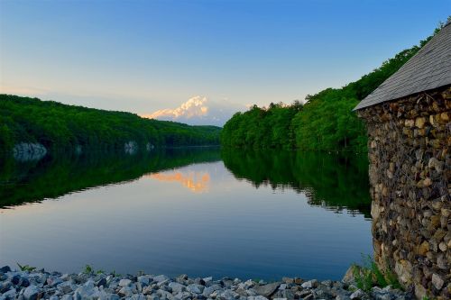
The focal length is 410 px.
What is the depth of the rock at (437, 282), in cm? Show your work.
Opposite edges: (437, 274), (437, 290)
Physical size ~ 33.1 cm
Apparent size = 290 - 274 = 16 px
Depth = focal length * physical size / apparent size = 410 * 33.1 / 16 = 848.2 cm
